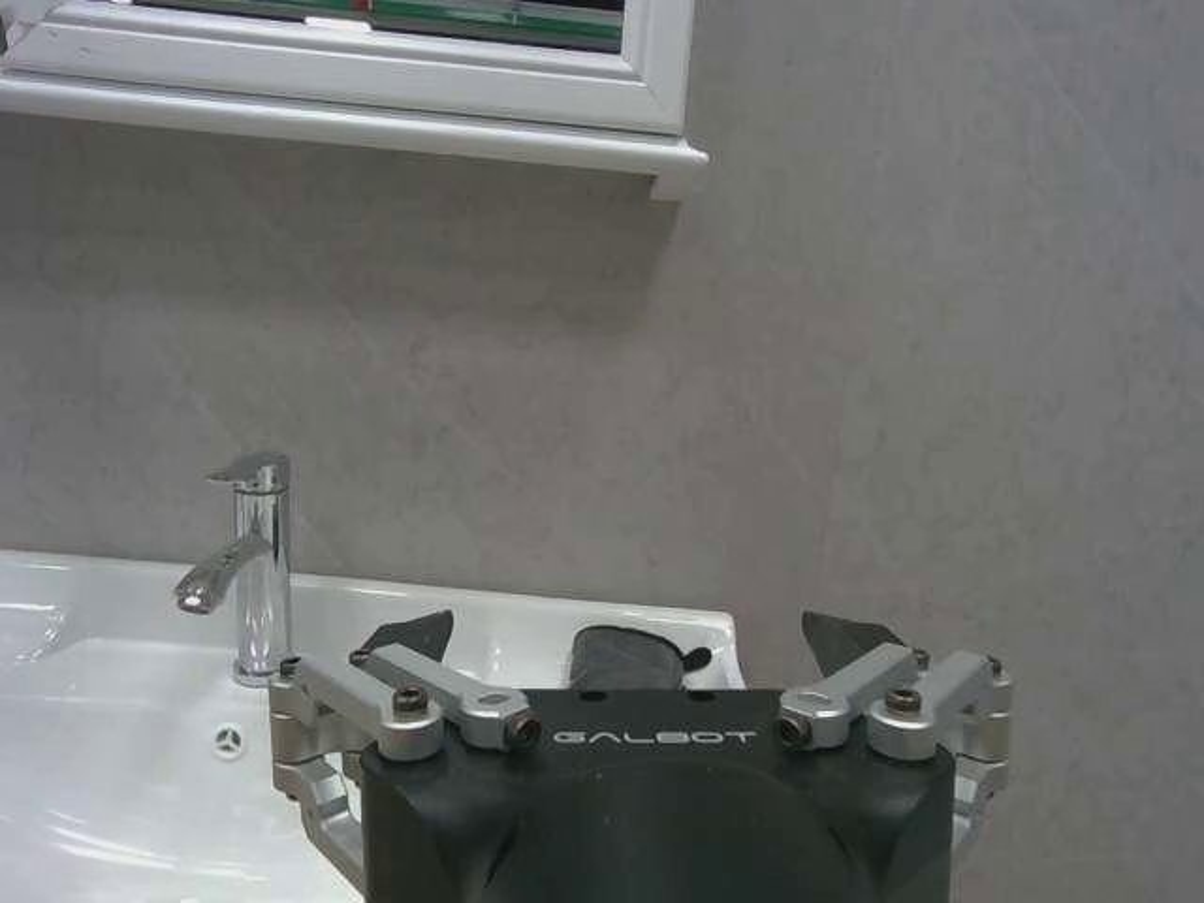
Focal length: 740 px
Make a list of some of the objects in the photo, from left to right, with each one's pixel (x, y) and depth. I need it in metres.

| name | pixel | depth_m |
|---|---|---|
| white sink | [134, 766] | 0.562 |
| chrome faucet | [258, 563] | 0.587 |
| white wall cabinet | [322, 79] | 0.506 |

